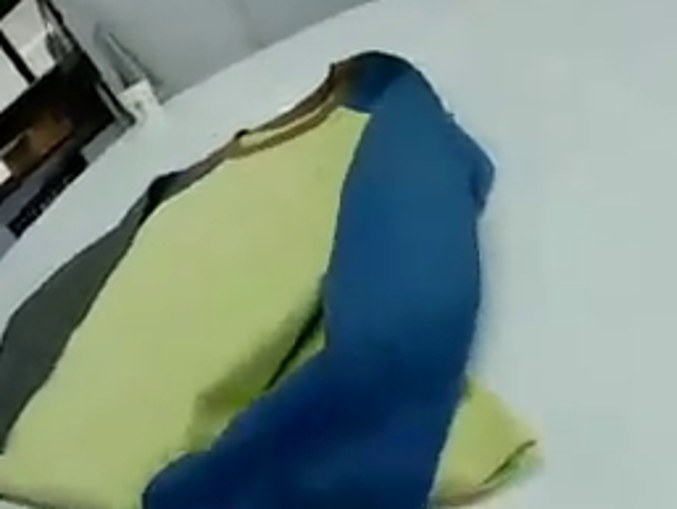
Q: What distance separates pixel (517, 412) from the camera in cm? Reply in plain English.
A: Seen from the camera, pixel (517, 412) lies at a depth of 15.0 cm.
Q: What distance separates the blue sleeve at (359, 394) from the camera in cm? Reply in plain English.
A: Seen from the camera, the blue sleeve at (359, 394) lies at a depth of 15.5 cm.
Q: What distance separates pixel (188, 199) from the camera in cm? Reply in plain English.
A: Seen from the camera, pixel (188, 199) lies at a depth of 44.9 cm.
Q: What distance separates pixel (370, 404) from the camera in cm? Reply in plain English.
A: Seen from the camera, pixel (370, 404) lies at a depth of 15.3 cm.
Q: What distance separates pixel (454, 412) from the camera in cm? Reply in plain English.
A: Seen from the camera, pixel (454, 412) lies at a depth of 15.4 cm.
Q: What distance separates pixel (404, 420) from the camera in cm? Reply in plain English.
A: Seen from the camera, pixel (404, 420) lies at a depth of 15.1 cm.
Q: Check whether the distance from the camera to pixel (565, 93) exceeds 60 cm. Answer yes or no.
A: no
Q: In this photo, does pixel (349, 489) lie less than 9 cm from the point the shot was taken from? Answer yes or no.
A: no
